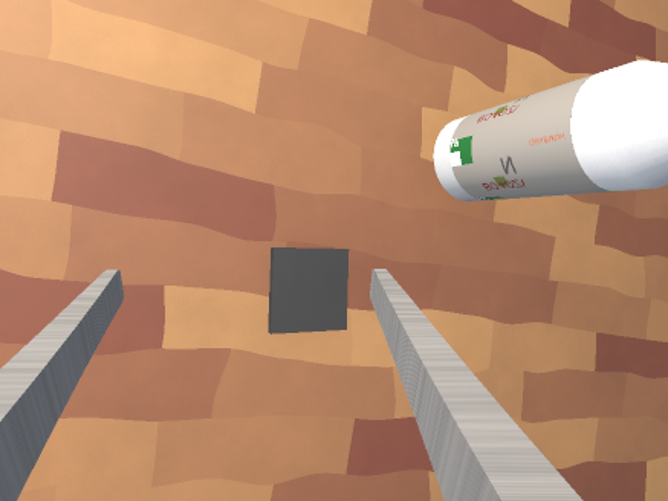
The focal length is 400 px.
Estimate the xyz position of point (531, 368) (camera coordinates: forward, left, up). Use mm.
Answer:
(339, -141, -85)

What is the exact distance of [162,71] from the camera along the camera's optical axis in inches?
7.70

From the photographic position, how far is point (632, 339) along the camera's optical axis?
0.394 m

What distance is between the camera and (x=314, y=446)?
0.254 metres

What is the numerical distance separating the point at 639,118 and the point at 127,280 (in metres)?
0.245

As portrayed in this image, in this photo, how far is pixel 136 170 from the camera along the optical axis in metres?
0.193

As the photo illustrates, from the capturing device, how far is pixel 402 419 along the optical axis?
0.932ft

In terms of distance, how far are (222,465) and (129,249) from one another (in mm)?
130

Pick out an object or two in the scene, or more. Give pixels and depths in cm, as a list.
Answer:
- bottle (601, 133): 19.5 cm
- tile (308, 289): 24.0 cm

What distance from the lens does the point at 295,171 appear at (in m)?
0.237

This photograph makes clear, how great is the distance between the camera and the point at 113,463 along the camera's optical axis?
0.653 ft

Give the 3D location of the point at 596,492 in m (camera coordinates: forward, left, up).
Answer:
(0.379, -0.202, -0.190)

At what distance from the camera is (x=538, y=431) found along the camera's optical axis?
0.345 metres
